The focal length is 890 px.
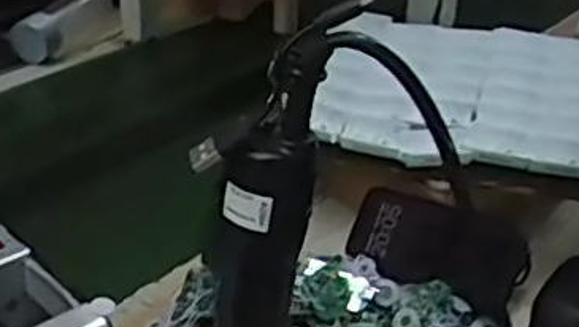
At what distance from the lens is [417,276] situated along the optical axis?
2.502ft

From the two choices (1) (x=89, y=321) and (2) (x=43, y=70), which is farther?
(2) (x=43, y=70)

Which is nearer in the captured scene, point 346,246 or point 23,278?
point 23,278

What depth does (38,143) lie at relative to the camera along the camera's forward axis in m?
1.050

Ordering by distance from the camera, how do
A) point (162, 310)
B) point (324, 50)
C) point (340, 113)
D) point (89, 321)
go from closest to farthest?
point (324, 50)
point (89, 321)
point (162, 310)
point (340, 113)

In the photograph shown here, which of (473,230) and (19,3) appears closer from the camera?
(473,230)

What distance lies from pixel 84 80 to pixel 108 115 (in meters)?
0.082

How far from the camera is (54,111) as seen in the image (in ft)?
3.583

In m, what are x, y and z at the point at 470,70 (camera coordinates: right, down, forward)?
(0.177, -0.090, 0.876)

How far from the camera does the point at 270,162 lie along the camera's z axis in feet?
1.163

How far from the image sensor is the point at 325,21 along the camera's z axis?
0.338 metres

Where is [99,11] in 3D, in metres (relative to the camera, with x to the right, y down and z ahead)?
(-0.264, -0.210, 1.237)

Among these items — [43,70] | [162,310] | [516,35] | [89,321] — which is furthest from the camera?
[43,70]

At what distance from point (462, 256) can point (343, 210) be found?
152 millimetres

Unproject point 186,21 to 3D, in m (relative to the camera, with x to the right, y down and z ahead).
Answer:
(-0.148, -0.204, 1.285)

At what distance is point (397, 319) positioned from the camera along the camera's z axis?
2.031 feet

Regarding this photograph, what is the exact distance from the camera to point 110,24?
1.241m

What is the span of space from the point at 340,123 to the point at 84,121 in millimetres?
394

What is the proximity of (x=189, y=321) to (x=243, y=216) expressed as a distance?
31.7cm

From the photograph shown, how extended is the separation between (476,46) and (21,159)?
0.526 metres

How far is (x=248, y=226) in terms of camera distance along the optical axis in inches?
14.49

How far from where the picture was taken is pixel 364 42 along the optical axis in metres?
0.336

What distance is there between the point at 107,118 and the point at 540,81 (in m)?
0.503
